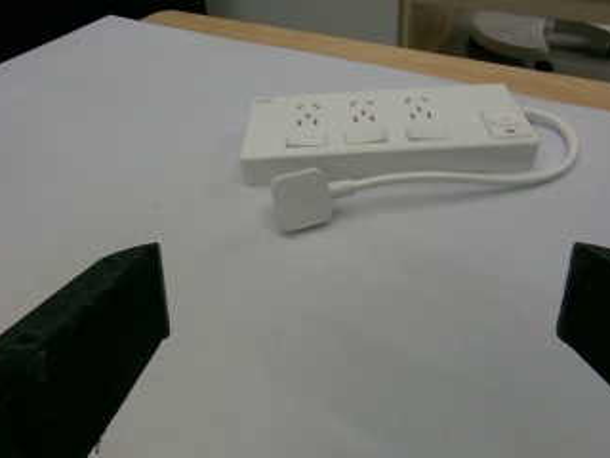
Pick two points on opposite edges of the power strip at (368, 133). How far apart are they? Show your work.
Physical size ~ 21.0 cm
Edges: (245, 140), (531, 126)
Size in pixels = sqrt((531 - 245)**2 + (140 - 126)**2) = 286 px
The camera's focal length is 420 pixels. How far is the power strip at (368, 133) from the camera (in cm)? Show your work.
Depth = focal length * physical size / size in pixels = 420 * 21.0 / 286 = 30.8 cm
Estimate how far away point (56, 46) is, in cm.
54.6
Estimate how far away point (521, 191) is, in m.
0.29
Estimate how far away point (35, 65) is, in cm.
50.8
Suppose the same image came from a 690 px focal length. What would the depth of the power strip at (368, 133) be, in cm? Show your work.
Depth = focal length * physical size / size in pixels = 690 * 21.0 / 286 = 50.7 cm
